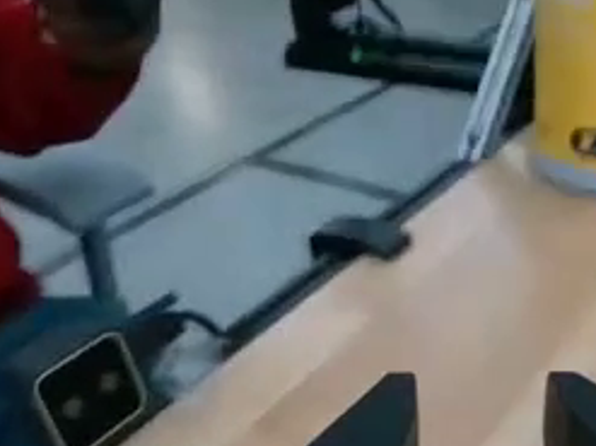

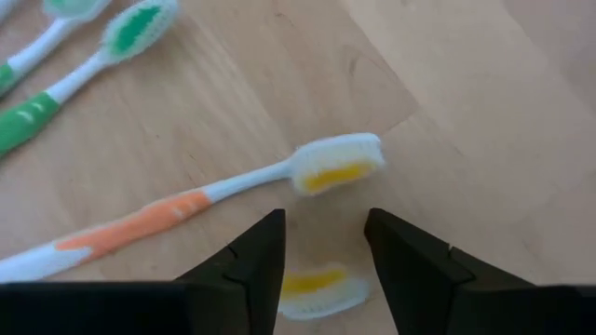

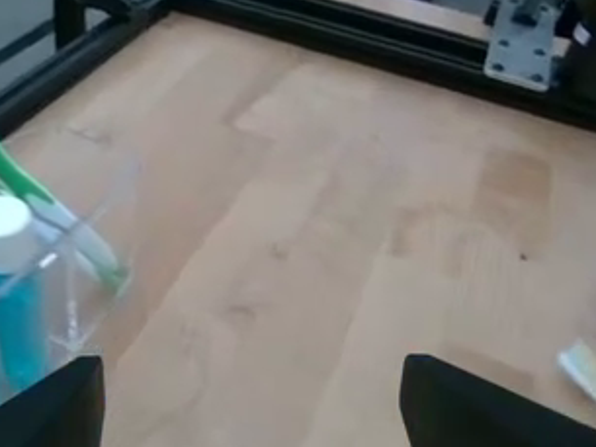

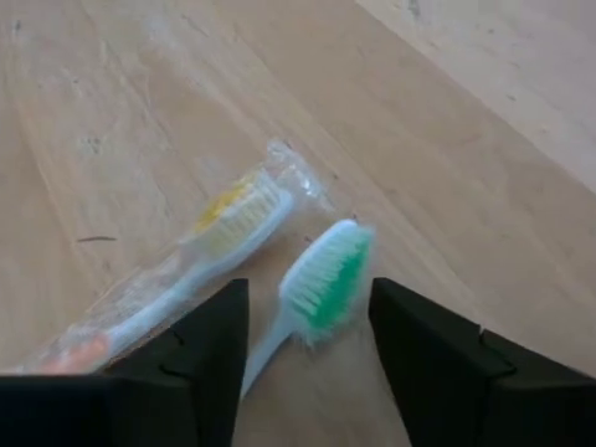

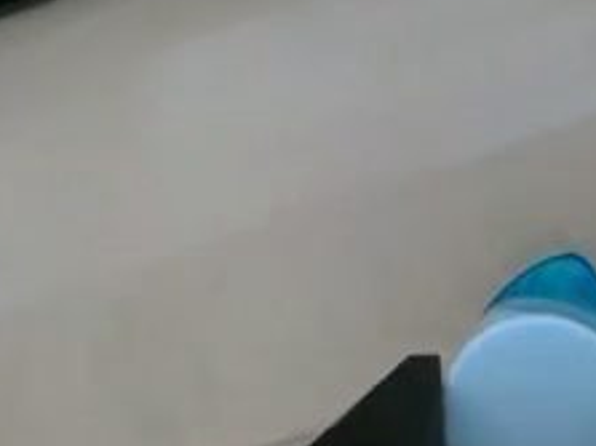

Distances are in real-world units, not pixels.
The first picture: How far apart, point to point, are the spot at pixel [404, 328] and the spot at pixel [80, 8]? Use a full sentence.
The real-world distance between the spot at pixel [404, 328] and the spot at pixel [80, 8] is approximately 23.0 centimeters.

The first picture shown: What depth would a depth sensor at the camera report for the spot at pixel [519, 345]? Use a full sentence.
From where the picture was taken, the spot at pixel [519, 345] is about 35.9 centimeters away.

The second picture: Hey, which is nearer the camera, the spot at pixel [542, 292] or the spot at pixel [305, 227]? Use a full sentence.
Of the two, the spot at pixel [542, 292] and the spot at pixel [305, 227], the one nearest the camera is the spot at pixel [542, 292].

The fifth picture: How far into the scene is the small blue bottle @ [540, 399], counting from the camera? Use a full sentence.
In camera coordinates, the small blue bottle @ [540, 399] has a depth of 9.3 centimeters.

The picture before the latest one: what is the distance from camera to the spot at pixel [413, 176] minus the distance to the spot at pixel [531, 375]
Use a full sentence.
Taking the spot at pixel [531, 375] as the reference, the spot at pixel [413, 176] is farther away by 5.2 centimeters.

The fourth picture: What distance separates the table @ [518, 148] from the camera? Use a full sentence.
The z-distance from the camera to the table @ [518, 148] is 11.4 centimeters.

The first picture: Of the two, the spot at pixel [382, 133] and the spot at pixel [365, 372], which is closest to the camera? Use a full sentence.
Of the two, the spot at pixel [382, 133] and the spot at pixel [365, 372], the one nearest the camera is the spot at pixel [365, 372].

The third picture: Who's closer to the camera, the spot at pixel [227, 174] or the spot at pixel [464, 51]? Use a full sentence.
Of the spot at pixel [227, 174] and the spot at pixel [464, 51], nearest the camera position is the spot at pixel [227, 174].

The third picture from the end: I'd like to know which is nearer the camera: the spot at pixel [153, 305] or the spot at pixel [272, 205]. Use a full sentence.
The nearer to the camera, of the spot at pixel [153, 305] and the spot at pixel [272, 205], is the spot at pixel [153, 305].

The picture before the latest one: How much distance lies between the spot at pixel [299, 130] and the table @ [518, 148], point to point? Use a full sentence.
Measured point to point, the spot at pixel [299, 130] and the table @ [518, 148] are 6.1 centimeters apart.

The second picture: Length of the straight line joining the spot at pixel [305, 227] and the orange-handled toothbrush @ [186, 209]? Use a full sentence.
The spot at pixel [305, 227] and the orange-handled toothbrush @ [186, 209] sit about 4.1 centimeters from each other.

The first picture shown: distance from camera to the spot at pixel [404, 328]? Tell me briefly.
The depth of the spot at pixel [404, 328] is 38.9 centimeters.

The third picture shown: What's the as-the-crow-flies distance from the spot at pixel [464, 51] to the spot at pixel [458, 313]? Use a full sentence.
The 3D distance between the spot at pixel [464, 51] and the spot at pixel [458, 313] comes to 30.7 centimeters.

